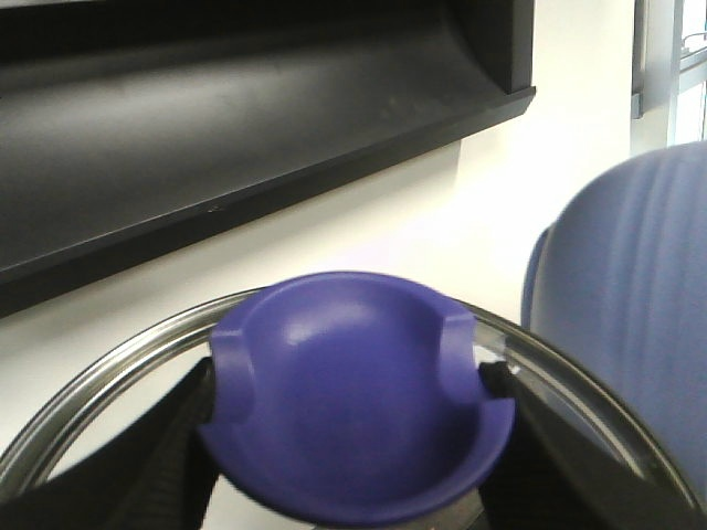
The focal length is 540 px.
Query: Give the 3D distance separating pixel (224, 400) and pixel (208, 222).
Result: ~198 millimetres
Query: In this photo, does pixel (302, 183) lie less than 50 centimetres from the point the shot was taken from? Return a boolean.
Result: true
